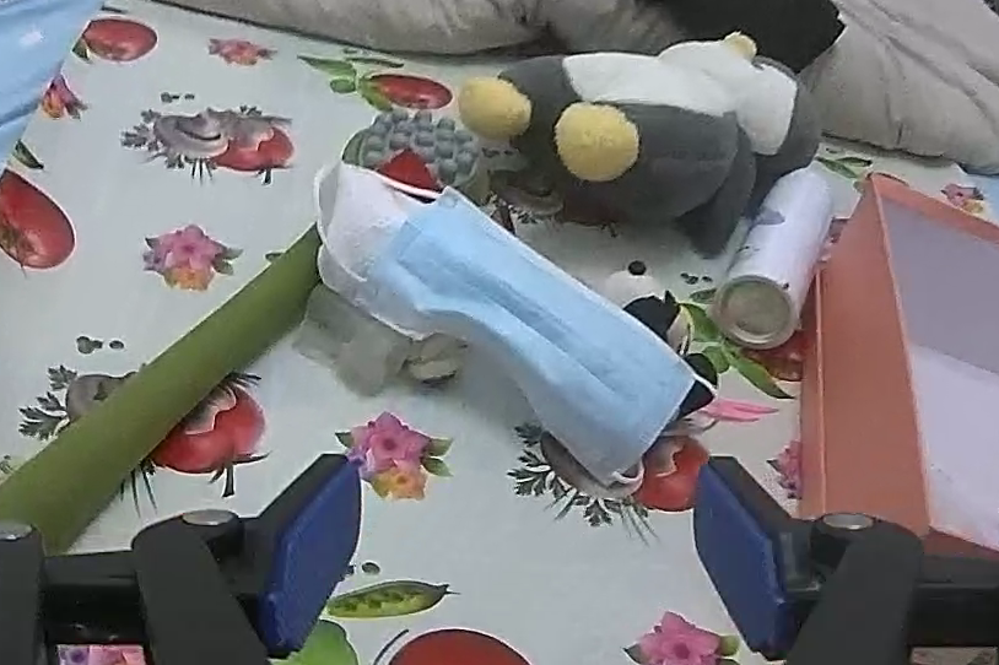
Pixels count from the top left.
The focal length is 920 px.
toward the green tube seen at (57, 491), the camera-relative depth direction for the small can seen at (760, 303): closer
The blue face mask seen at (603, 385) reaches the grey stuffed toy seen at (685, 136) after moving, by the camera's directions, 7cm to the right, 15cm up and 14cm forward.
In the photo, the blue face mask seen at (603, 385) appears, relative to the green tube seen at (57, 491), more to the right.
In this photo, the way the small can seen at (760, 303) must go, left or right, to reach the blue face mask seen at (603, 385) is left.
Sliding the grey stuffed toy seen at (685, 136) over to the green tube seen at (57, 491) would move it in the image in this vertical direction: down.
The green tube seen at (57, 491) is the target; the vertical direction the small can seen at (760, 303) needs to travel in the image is down.
